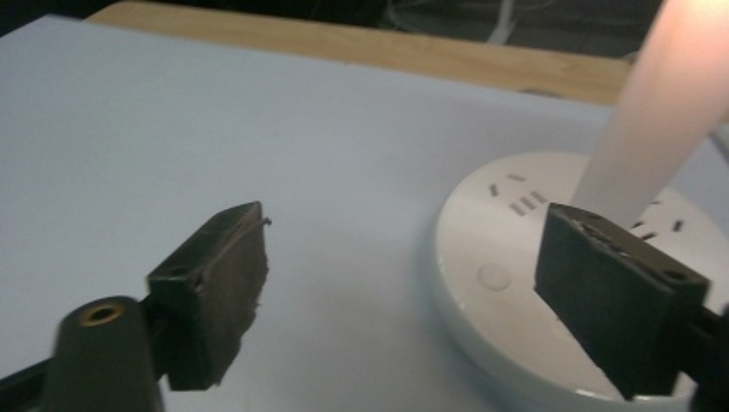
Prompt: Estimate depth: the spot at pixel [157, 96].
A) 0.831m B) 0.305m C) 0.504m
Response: B

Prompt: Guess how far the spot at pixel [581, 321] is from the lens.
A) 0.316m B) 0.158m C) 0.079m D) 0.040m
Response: C

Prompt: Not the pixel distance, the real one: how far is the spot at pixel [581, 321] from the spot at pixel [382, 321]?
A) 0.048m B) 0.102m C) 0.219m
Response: B

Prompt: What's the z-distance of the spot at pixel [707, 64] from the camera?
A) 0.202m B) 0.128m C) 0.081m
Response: C

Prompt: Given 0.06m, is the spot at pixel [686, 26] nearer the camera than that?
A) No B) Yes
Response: A

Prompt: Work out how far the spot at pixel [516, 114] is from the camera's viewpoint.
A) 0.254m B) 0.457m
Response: A

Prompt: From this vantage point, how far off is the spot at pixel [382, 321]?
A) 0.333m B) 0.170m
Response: B

